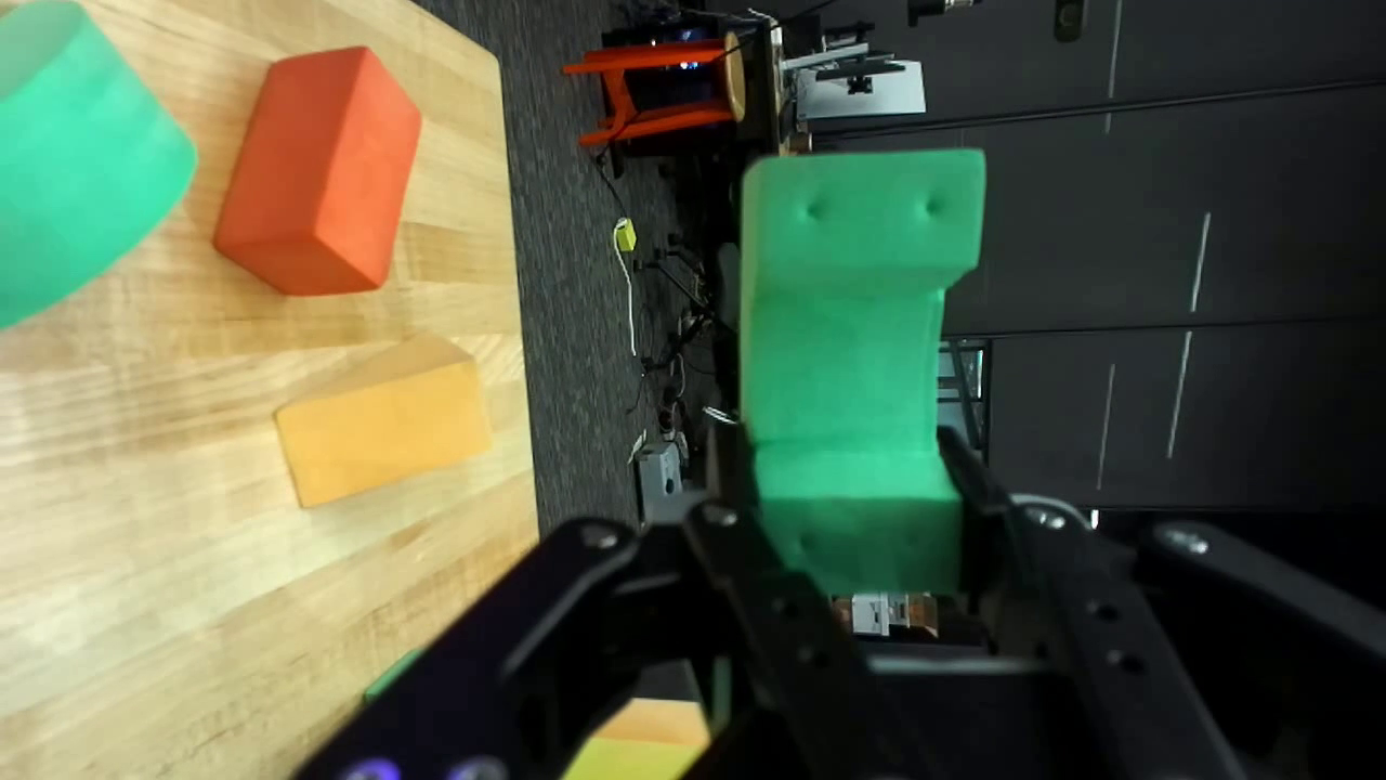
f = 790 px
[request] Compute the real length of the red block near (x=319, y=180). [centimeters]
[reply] 8.4 cm.
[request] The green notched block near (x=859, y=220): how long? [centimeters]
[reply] 7.9 cm.
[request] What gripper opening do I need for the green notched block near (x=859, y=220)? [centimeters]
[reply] 3.8 cm.
